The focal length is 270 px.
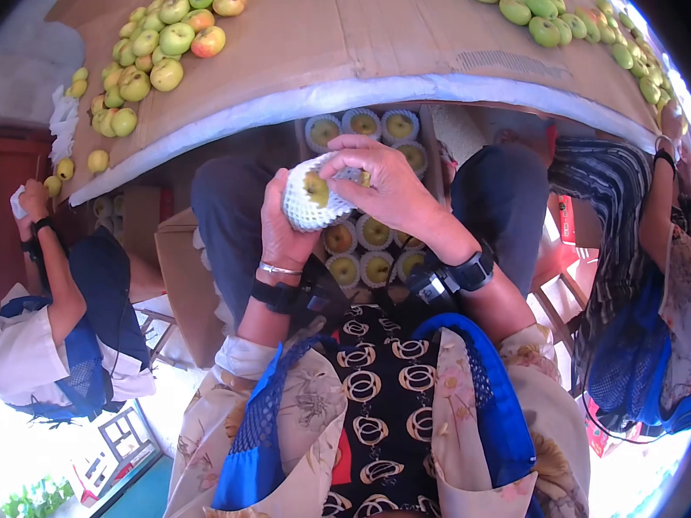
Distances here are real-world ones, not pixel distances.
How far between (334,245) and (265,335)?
33.1 cm

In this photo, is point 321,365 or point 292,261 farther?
point 292,261

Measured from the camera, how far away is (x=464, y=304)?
0.280 meters

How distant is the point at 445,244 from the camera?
0.237m

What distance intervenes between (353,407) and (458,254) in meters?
0.175

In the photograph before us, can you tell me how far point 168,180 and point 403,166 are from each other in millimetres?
783

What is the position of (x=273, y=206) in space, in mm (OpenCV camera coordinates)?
(-77, -57, 276)

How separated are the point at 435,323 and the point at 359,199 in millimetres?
145

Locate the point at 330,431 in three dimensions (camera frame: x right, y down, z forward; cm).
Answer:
(-0.9, 13.5, 17.7)

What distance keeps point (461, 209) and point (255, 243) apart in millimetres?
271

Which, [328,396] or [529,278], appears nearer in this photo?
[328,396]

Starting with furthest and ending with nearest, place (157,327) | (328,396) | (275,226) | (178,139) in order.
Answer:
(157,327)
(178,139)
(275,226)
(328,396)

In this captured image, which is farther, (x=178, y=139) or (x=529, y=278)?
(x=178, y=139)

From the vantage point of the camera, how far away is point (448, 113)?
675 millimetres

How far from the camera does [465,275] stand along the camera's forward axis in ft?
0.803

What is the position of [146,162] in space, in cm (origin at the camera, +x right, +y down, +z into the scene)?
(-36.3, -18.6, 36.5)

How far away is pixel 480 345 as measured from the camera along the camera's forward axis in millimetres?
198

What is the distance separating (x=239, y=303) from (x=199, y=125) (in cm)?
29.4

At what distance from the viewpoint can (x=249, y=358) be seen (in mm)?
280

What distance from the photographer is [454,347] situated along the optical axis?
0.234 metres

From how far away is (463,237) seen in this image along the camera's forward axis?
23.9 cm

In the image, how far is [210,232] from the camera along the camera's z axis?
30.6 cm

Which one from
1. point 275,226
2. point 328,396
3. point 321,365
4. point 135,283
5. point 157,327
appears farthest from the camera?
point 157,327
